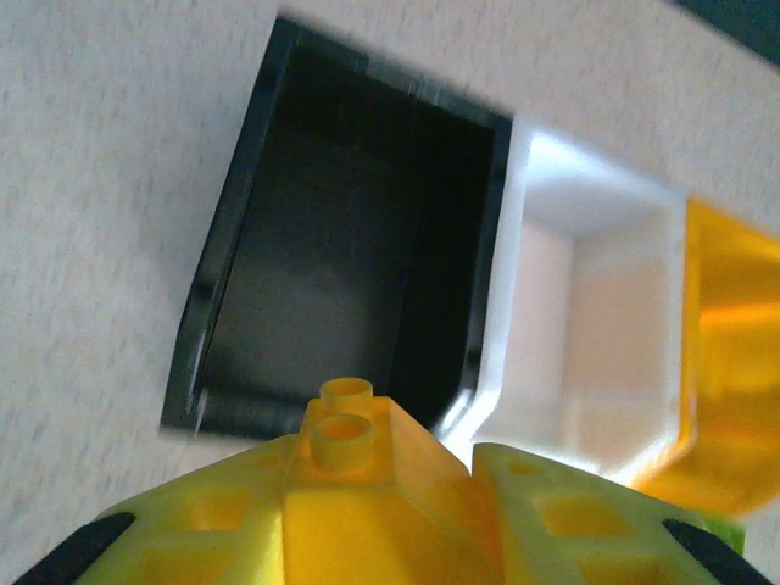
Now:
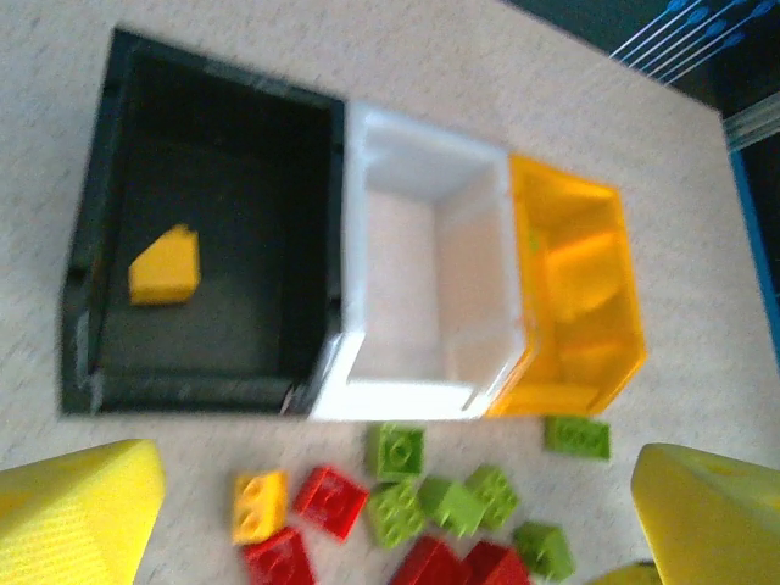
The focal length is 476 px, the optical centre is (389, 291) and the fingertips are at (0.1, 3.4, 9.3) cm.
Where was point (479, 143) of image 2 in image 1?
[652, 182]
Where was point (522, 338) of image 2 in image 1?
[676, 423]
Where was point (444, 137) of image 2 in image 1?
[613, 171]
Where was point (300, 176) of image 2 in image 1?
[442, 194]
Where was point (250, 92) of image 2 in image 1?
[408, 99]
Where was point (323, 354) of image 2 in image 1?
[449, 407]
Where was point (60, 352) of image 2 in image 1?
[170, 363]
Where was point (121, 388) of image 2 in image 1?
[225, 412]
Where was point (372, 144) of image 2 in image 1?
[532, 171]
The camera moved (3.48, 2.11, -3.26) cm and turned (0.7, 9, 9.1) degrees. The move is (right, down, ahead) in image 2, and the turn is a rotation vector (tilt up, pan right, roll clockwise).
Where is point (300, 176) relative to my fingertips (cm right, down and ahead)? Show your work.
Match in image 1: (442, 194)
Lens distortion: small
Without the rotation = (442, 194) rotated by (-0.7, -9, -9.1) degrees = (352, 199)
Parallax in x = 352 − 300 = 52 px
Pixels from centre = 352 − 389 = -37 px
Depth = (focal length × move right − pixels from centre × move ahead) / parallax = (476 × 3.48 − (-37) × (-3.26)) / 52 = (1656.48 − 120.62) / 52 = 1535.86 / 52 = 29.5 cm
Right of the camera = (x − centre x) × depth / focal length = (300 − 389) × 29.5 / 476 = -5.5 cm
Down from the camera = (y − centre y) × depth / focal length = (176 − 291) × 29.5 / 476 = -7.1 cm
Offset = (right, down, depth) − fingertips = (-5.5, -7.1, 29.5) − (0.1, 3.4, 9.3) = (-5.6, -10.5, 20.2) cm
Between the fingers? no
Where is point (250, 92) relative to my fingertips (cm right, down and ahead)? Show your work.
Match in image 1: (408, 99)
Lens distortion: small
Without the rotation = (408, 99) rotated by (-0.7, -9, -9.1) degrees = (303, 109)
Parallax in x = 303 − 250 = 53 px
Pixels from centre = 303 − 389 = -86 px
Depth = (focal length × move right − pixels from centre × move ahead) / parallax = (476 × 3.48 − (-86) × (-3.26)) / 53 = (1656.48 − 280.36) / 53 = 1376.12 / 53 = 26.0 cm
Right of the camera ≈ -7.7 cm
Down from the camera ≈ -11.0 cm
Offset = (right, down, depth) − fingertips = (-7.7, -11.0, 26.0) − (0.1, 3.4, 9.3) = (-7.8, -14.4, 16.7) cm
Between the fingers? no
